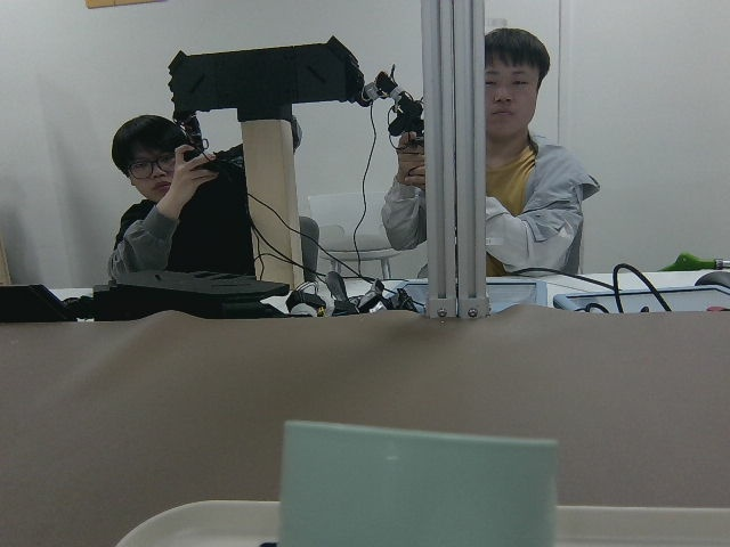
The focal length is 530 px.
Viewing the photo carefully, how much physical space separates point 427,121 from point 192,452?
39.3cm

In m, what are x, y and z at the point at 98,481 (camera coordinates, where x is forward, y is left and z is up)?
(0.312, 0.158, -0.121)

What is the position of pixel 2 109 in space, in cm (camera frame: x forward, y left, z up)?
(258.0, 177.5, 81.8)

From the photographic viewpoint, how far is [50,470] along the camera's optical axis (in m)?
0.328

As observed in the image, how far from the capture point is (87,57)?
250.1cm

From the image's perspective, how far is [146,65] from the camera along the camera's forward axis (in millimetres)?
2487

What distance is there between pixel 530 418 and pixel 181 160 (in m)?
1.182

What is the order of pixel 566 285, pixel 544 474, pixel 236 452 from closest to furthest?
pixel 544 474 → pixel 236 452 → pixel 566 285

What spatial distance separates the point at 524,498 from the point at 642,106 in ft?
8.189

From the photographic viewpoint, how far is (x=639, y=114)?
227.7 cm

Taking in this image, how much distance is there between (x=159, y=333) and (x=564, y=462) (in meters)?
0.450

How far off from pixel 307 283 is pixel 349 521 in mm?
1186

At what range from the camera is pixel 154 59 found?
247.9 centimetres

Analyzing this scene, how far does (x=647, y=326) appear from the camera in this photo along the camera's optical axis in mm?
533

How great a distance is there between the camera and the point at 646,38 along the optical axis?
7.291 feet

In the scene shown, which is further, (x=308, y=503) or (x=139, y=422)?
(x=139, y=422)

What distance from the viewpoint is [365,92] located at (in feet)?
4.029

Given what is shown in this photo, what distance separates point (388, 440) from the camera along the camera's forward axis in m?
0.172

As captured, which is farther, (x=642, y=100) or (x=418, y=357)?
(x=642, y=100)

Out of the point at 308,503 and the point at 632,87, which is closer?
the point at 308,503

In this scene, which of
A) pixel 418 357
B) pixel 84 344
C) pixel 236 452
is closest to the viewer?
pixel 236 452

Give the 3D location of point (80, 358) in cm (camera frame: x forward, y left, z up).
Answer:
(53.3, 28.7, -8.2)

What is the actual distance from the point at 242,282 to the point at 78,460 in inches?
17.21
